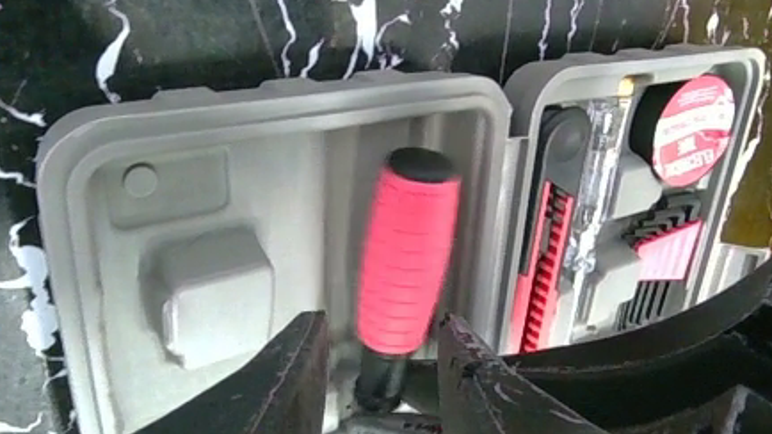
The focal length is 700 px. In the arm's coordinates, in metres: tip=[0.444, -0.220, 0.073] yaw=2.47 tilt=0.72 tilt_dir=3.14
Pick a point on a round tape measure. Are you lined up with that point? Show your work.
Round tape measure: at (692, 128)
Going straight down, the gripper lands at: (272, 240)
Offset right in the image: about 0.160 m
Offset up in the image: about 0.011 m
Image right, in the arm's axes = (cos(yaw), sin(yaw)) = (cos(2.47), sin(2.47)) = (-0.783, 0.622)
Image up, in the arm's axes = (-sin(yaw), cos(yaw)) = (-0.622, -0.783)
Move = offset right * image right + offset up * image up = 0.160 * (-0.783, 0.622) + 0.011 * (-0.622, -0.783) = (-0.132, 0.091) m
Goal = tip + move = (0.444, -0.220) + (-0.132, 0.091) = (0.312, -0.129) m
Length of the move = sqrt((-0.132)^2 + 0.091^2) = 0.160 m
Lined up (within 0.02 m)? 0.160 >= 0.02, so no
